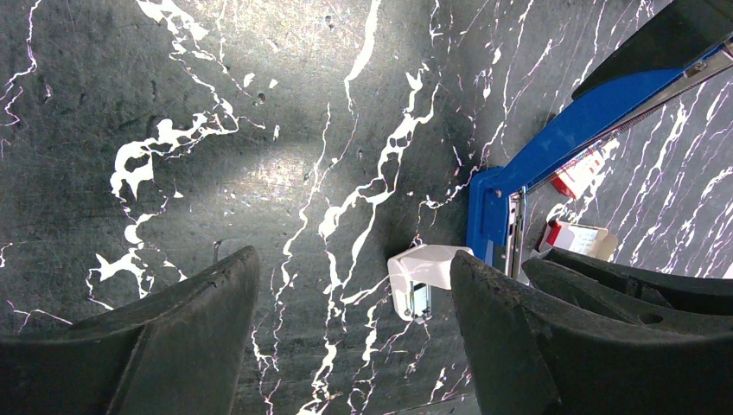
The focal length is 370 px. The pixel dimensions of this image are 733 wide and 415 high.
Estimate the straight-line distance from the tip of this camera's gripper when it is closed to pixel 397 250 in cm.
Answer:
11.4

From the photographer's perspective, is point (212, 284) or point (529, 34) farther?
point (529, 34)

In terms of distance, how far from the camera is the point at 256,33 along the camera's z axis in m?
0.168

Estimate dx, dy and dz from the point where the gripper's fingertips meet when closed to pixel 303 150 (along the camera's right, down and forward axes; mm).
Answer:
(-27, -50, 51)

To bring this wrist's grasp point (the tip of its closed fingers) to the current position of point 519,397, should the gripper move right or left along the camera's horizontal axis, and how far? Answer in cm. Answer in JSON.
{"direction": "right", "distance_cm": 3.9}

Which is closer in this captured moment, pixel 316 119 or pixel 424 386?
pixel 316 119

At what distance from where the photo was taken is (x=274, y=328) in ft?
0.782

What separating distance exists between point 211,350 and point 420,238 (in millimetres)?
184

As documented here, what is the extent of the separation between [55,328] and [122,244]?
5.3 centimetres

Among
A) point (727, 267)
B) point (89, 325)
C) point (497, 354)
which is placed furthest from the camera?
point (727, 267)

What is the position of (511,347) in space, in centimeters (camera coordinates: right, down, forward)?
(3.6, 3.3, 8.9)

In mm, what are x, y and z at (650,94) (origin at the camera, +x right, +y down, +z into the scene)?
(121, -48, 153)

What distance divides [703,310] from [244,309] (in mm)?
211

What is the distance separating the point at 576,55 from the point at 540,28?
4.5 cm

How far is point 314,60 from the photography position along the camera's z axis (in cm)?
18.4

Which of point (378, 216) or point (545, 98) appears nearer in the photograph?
point (378, 216)

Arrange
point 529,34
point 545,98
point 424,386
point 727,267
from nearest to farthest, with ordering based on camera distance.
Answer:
1. point 529,34
2. point 545,98
3. point 424,386
4. point 727,267

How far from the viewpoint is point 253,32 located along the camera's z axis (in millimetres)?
167

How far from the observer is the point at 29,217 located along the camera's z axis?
15.7 cm

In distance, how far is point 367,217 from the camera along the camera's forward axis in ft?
0.777

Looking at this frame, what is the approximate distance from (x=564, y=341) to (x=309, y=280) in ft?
0.602

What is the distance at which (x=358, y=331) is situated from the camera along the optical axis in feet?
0.900

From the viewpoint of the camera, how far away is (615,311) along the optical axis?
0.606 feet

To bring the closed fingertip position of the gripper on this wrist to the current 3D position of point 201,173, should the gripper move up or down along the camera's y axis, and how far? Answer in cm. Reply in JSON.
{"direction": "up", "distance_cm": 3.6}

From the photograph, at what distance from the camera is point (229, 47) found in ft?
0.542

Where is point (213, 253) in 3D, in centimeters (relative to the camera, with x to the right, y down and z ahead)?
(-7.8, 2.3, 20.0)

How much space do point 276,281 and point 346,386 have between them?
12.4 centimetres
